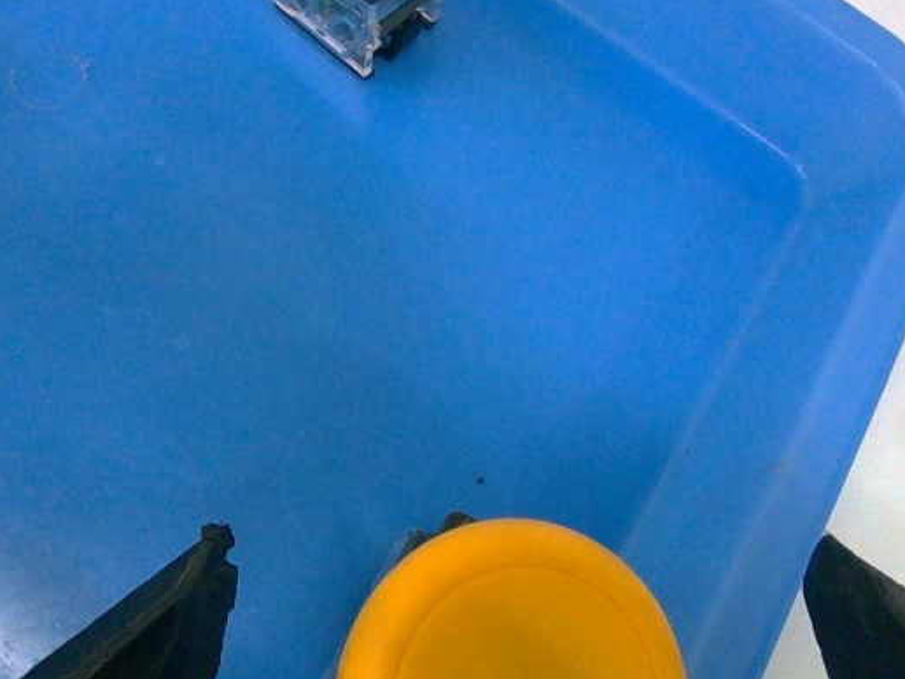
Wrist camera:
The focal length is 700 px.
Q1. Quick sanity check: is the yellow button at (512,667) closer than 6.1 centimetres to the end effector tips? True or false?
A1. true

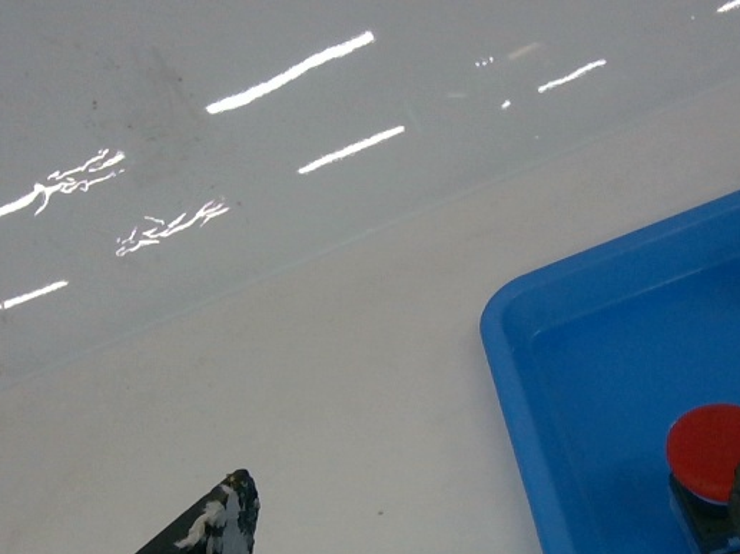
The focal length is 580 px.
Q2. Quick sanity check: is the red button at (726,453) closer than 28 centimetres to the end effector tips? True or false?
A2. true

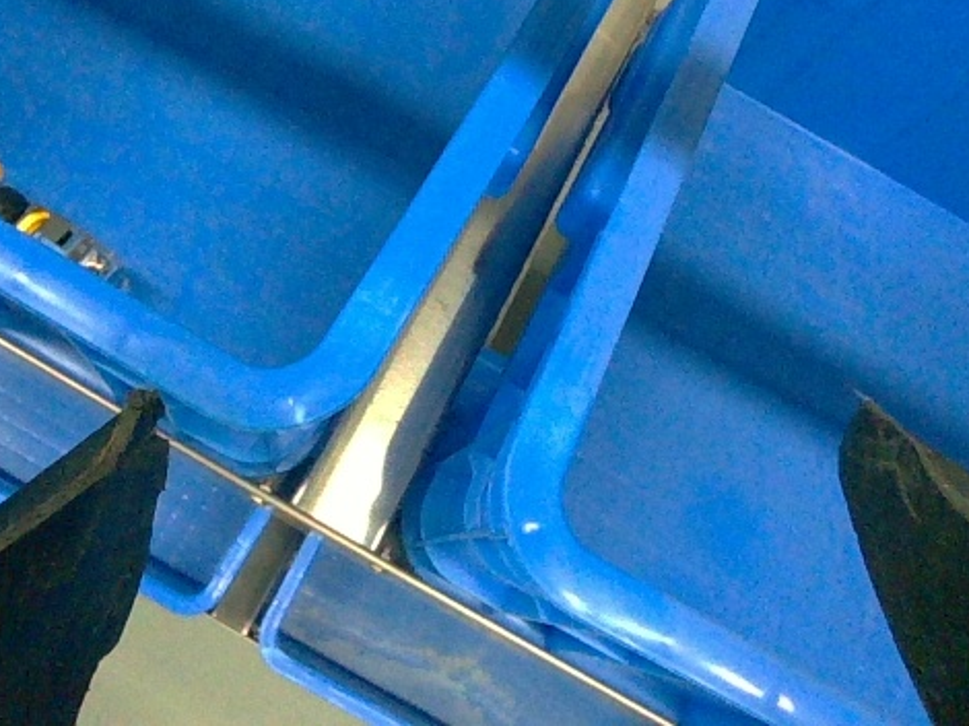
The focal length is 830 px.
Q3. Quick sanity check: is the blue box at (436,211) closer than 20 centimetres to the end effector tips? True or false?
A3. true

